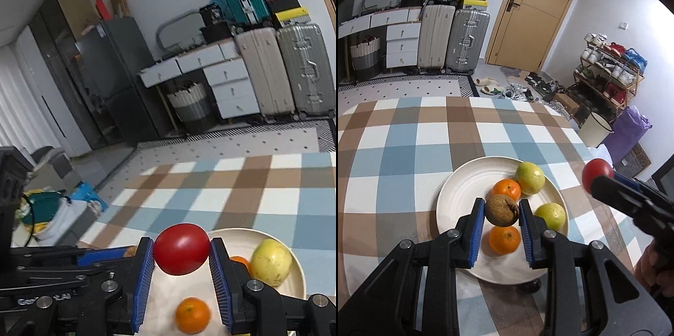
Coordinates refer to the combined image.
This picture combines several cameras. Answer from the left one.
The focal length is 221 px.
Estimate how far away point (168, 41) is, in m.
1.875
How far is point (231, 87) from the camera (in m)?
1.601
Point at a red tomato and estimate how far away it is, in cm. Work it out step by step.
Pixel: (182, 253)
Endpoints: (170, 226), (193, 271)
Size in pixels = sqrt((193 - 170)^2 + (271 - 226)^2) = 51 px
Actual size ≈ 2.9 cm
Distance = focal length * actual size / size in pixels = 221 * 2.9 / 51 = 12.6 cm
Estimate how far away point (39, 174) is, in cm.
119.1
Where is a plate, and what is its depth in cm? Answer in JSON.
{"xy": [298, 278], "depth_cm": 20.4}
